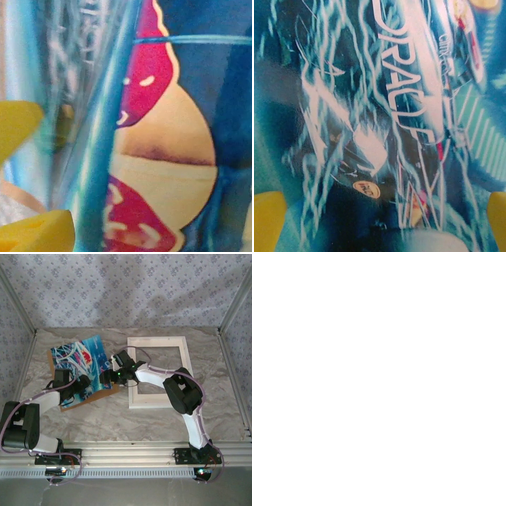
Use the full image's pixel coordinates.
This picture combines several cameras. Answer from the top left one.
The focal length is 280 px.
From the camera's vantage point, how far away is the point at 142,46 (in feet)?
0.387

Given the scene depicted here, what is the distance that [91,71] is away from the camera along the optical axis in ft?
0.641

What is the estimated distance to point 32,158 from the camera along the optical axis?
261 mm

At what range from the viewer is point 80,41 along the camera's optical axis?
20.2 centimetres

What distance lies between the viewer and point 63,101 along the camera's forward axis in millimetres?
221

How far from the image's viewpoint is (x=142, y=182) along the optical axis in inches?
4.73

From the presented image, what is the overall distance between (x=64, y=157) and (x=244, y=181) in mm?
150

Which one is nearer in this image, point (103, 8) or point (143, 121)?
point (143, 121)

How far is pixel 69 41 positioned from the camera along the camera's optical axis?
0.693 ft

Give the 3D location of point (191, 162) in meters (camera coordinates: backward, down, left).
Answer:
(-0.112, 0.015, -0.027)

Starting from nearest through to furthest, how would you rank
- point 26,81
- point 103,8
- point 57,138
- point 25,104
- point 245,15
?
1. point 245,15
2. point 25,104
3. point 103,8
4. point 57,138
5. point 26,81

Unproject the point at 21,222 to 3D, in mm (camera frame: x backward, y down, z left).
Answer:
(-86, 28, 30)

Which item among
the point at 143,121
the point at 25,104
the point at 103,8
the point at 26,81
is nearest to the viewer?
the point at 143,121

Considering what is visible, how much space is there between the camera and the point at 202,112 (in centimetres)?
10.9

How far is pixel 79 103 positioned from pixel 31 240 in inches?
5.60

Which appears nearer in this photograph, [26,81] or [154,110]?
[154,110]

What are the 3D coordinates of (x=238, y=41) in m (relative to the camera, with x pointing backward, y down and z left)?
(-0.101, -0.033, -0.044)

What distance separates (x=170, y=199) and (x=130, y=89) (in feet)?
0.165

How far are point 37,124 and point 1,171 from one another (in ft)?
0.633

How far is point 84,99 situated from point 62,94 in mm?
26

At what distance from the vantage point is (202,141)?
11.0 cm

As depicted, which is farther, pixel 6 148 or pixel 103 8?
pixel 103 8

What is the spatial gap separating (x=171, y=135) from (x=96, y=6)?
0.118 metres
